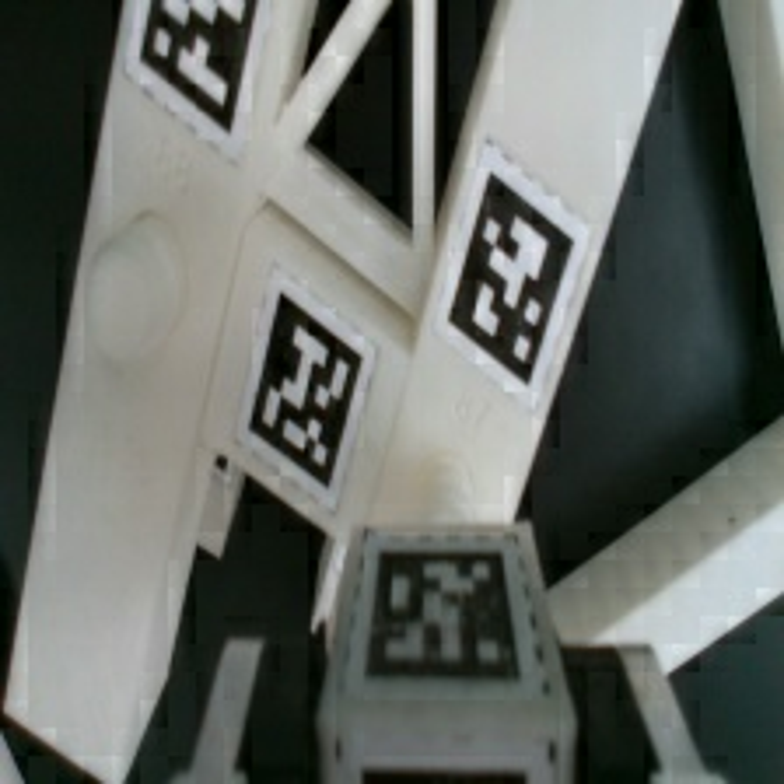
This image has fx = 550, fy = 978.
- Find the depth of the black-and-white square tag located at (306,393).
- I'd say 5.2 in.
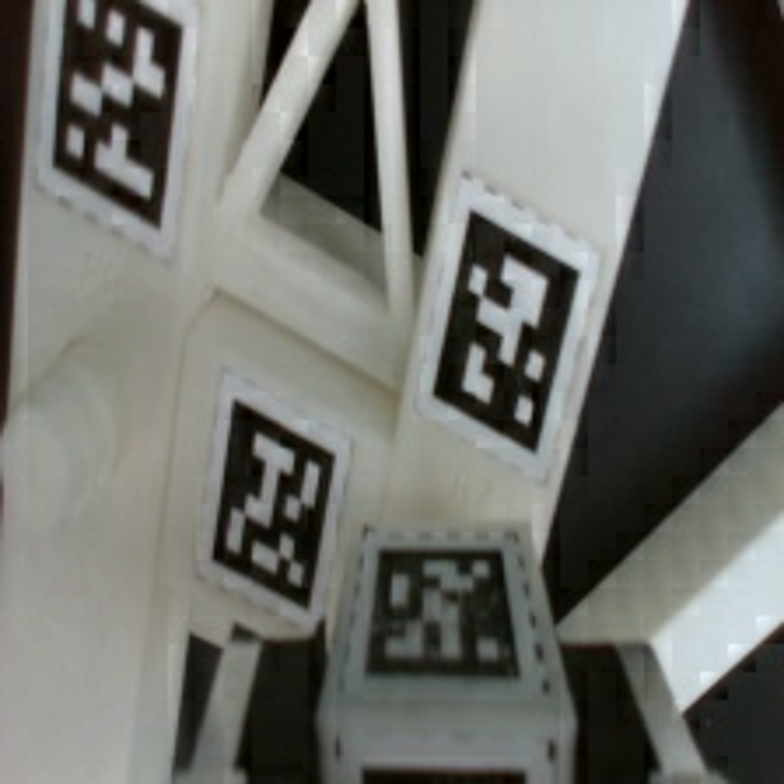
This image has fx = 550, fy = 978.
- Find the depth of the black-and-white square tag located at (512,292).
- I'd say 4.0 in.
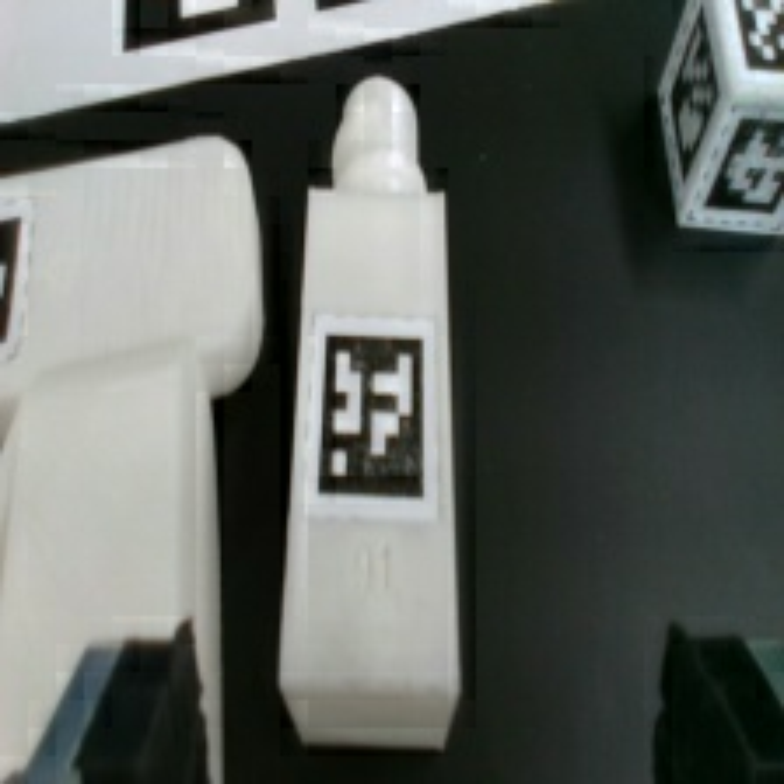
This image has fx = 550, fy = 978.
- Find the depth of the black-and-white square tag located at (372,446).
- I'd say 4.0 in.
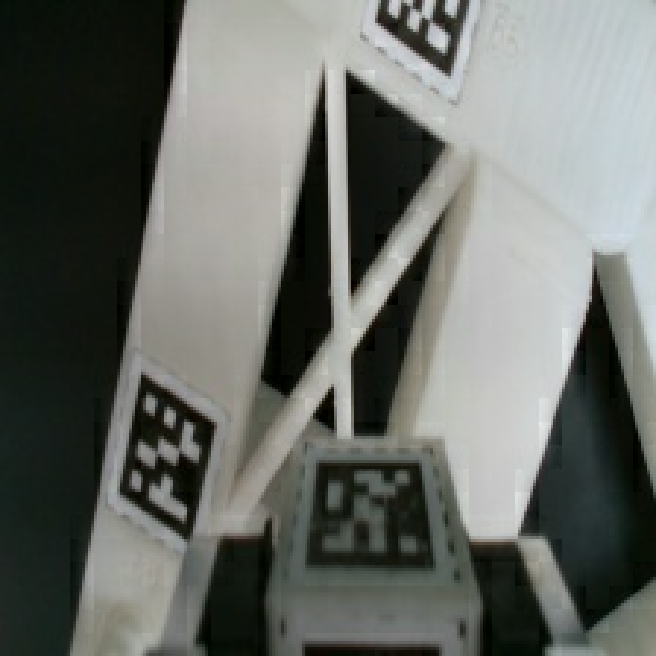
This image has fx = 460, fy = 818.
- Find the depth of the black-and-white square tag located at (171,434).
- I'd say 4.9 in.
